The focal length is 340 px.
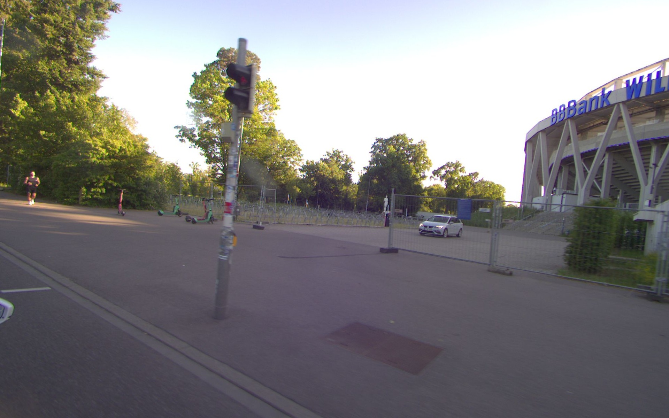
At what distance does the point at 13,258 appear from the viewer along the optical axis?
22.3ft

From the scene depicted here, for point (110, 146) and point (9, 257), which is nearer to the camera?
point (9, 257)

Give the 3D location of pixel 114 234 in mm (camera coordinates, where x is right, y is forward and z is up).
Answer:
(-7071, 10966, -509)

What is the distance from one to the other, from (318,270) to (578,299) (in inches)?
224

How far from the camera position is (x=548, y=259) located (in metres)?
15.0

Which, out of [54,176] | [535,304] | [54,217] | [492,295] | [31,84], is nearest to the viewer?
[535,304]

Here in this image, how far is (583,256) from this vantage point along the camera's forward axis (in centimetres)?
1084

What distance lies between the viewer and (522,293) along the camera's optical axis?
754 cm

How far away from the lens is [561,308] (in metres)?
6.52

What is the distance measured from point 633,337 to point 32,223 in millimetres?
16294

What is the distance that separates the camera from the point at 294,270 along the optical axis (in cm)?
796

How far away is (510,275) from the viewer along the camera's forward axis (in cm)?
944

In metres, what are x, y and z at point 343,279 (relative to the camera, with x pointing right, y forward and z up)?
(0.16, 7.45, -1.26)

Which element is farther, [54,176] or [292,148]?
[292,148]

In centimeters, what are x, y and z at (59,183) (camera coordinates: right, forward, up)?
(-1631, 2031, 202)

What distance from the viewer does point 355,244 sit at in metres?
14.0

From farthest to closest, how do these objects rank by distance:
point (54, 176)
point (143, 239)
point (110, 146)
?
point (54, 176)
point (110, 146)
point (143, 239)

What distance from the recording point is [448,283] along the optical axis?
790 centimetres

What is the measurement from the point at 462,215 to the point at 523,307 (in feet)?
14.2

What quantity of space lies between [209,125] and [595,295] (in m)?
47.1

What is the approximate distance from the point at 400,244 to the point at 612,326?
1015cm

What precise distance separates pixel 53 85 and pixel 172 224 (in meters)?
26.5

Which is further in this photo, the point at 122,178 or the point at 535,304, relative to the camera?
the point at 122,178
